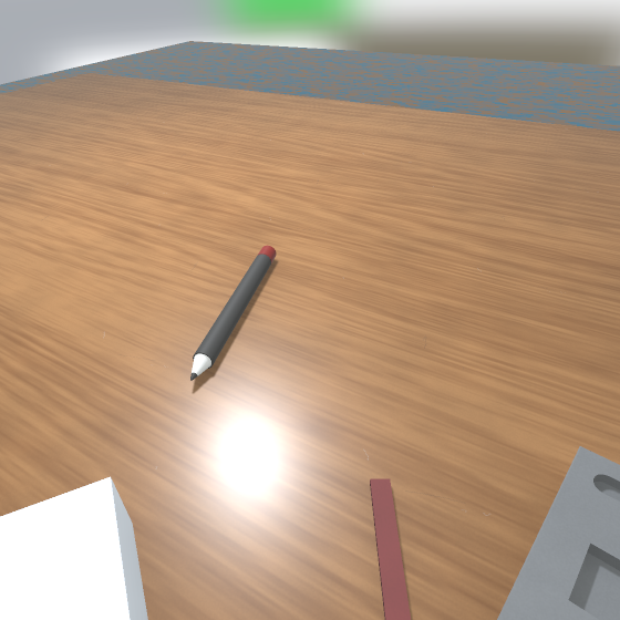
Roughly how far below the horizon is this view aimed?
37°.
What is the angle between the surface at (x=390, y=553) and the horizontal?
0°.
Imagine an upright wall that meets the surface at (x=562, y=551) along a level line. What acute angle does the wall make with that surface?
90°.
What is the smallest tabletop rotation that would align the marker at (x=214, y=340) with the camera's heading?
15°.
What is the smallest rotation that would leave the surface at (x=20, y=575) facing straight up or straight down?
0°.
